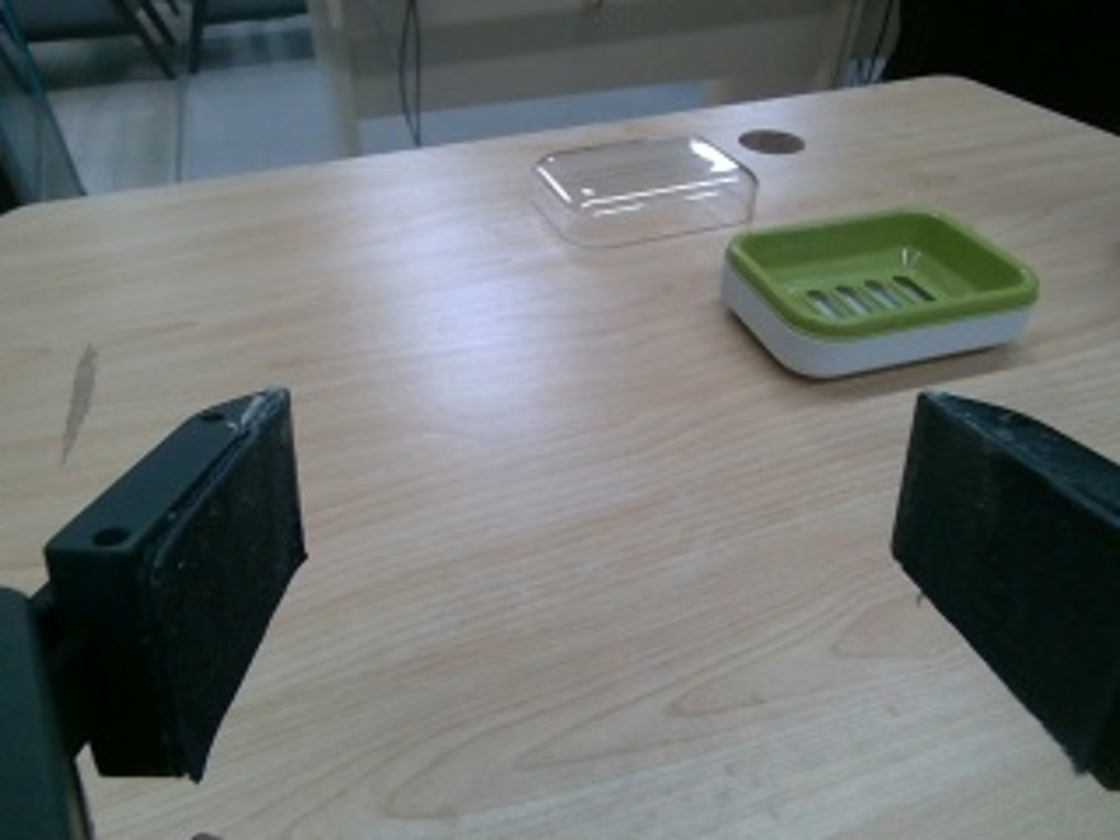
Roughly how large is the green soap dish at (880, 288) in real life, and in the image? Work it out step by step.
Actual span ≈ 13.6 cm
Opposite edges: (735, 311), (1030, 269)
Span in the image = √((1030 − 735)² + (311 − 269)²) = 298 px
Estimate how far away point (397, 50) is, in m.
1.50
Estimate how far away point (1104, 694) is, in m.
0.07
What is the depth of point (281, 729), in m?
0.23
